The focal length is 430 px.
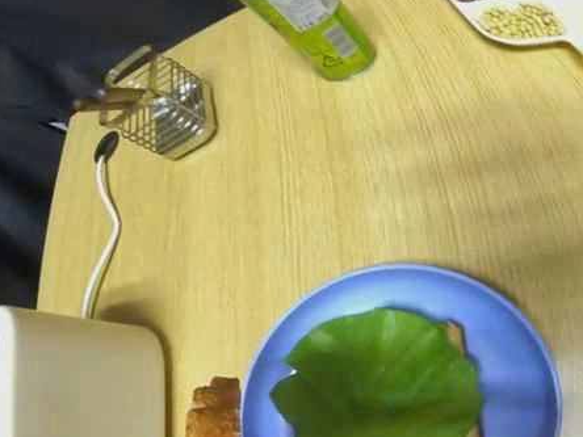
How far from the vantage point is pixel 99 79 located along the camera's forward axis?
0.867 meters

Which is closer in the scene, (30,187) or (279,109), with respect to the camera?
(279,109)

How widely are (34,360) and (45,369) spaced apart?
1.1cm

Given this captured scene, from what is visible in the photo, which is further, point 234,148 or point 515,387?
point 234,148

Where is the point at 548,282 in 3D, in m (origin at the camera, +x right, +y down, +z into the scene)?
(0.161, 0.036, 0.232)

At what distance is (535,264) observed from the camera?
241 mm

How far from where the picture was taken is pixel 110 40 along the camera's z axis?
2.358ft

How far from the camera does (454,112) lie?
12.23 inches

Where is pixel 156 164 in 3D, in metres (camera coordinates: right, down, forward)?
(-0.155, -0.077, 0.488)

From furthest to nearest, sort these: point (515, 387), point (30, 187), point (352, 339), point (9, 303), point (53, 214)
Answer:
point (30, 187)
point (9, 303)
point (53, 214)
point (352, 339)
point (515, 387)

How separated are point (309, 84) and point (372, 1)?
0.140 meters

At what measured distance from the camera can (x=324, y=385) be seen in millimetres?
252

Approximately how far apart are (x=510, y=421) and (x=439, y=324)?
0.080 metres

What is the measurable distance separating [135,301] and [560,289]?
0.383m

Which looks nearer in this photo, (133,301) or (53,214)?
(133,301)

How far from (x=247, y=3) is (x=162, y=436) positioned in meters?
0.408

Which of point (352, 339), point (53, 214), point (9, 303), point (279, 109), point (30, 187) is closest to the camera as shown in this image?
point (352, 339)

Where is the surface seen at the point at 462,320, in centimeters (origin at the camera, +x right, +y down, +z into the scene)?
(10.5, 6.5, 23.8)

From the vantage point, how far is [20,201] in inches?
32.87

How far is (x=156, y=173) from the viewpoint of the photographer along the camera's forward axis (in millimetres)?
479

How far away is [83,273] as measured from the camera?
0.490 m

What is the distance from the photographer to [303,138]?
0.381 m

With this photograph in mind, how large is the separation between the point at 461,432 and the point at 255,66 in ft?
1.436
